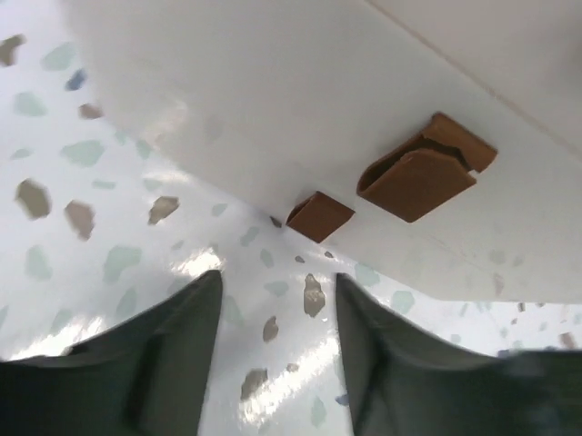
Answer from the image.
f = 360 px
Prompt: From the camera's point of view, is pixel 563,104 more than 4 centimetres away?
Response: yes

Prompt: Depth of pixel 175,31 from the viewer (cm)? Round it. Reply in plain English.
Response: From the lens, pixel 175,31 is about 10 centimetres away.

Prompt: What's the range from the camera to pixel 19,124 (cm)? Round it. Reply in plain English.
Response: Pixel 19,124 lies at roughly 18 centimetres from the camera.

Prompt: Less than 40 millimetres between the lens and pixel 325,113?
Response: no

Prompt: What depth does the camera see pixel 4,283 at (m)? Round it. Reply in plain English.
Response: In this image, the depth of pixel 4,283 is roughly 0.16 metres.

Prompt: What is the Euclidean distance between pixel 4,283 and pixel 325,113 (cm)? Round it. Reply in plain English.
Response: From pixel 4,283 to pixel 325,113 it is 17 centimetres.

